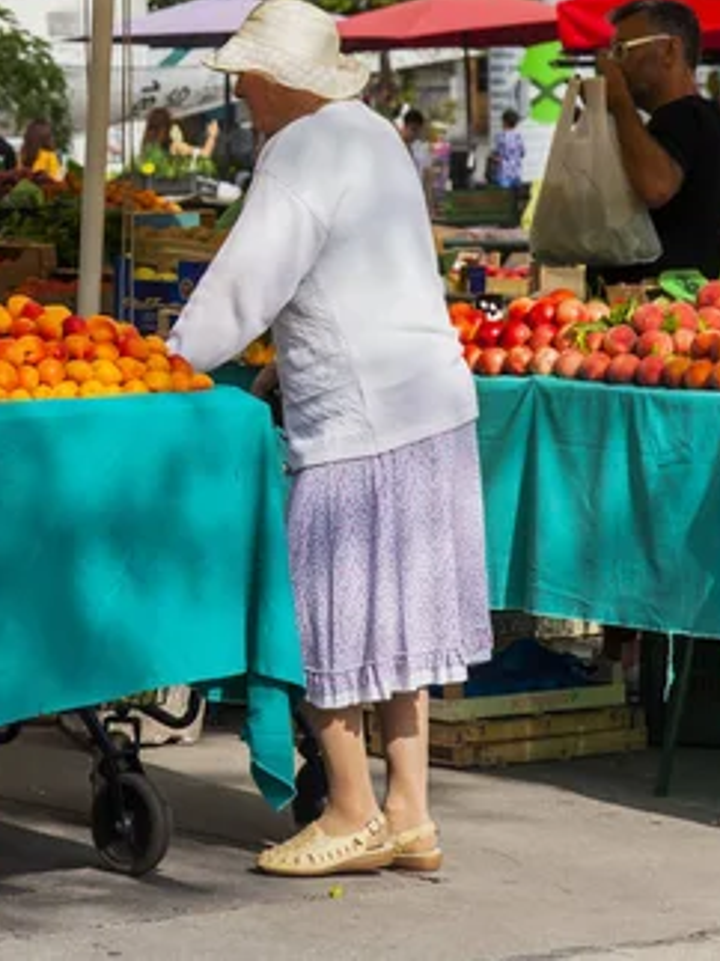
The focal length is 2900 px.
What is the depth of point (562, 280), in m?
8.570
